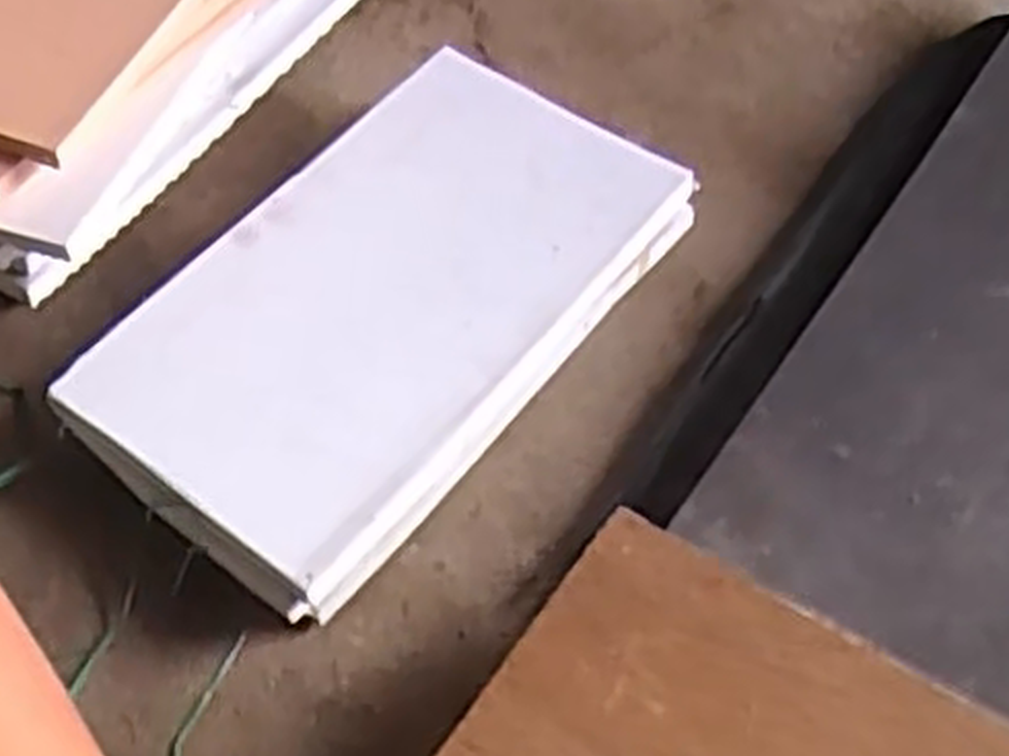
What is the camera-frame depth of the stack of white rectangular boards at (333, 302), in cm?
60.8
